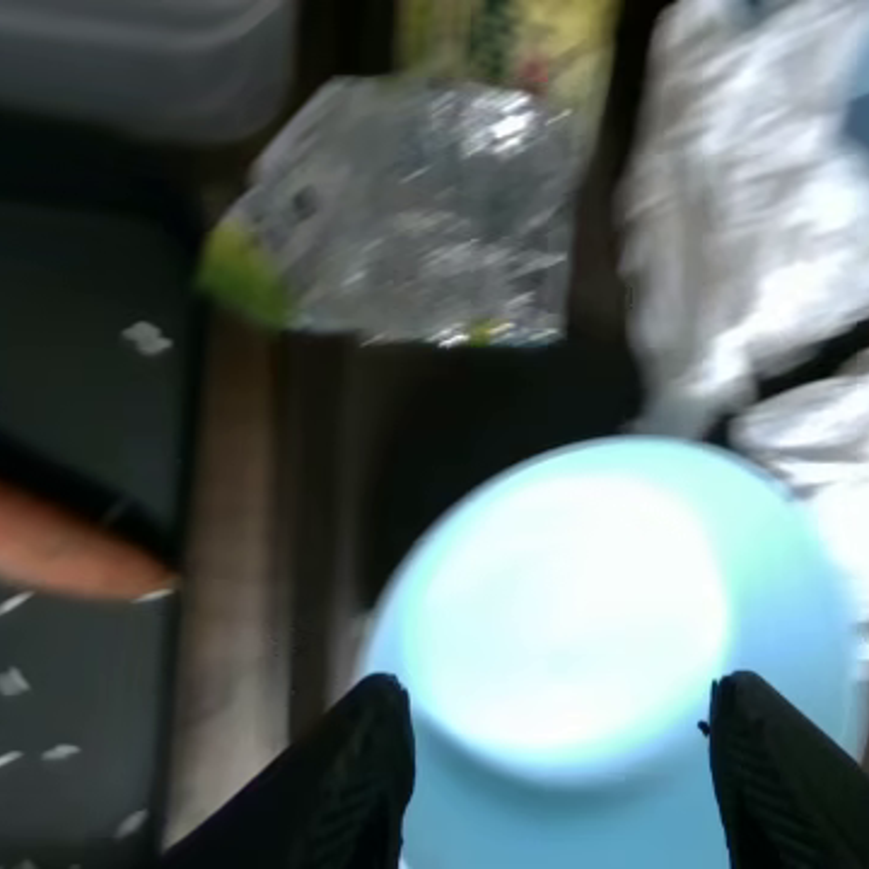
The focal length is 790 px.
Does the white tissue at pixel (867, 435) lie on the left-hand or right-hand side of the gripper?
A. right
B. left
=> A.
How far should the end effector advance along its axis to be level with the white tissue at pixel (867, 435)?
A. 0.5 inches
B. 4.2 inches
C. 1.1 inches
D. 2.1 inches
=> B.
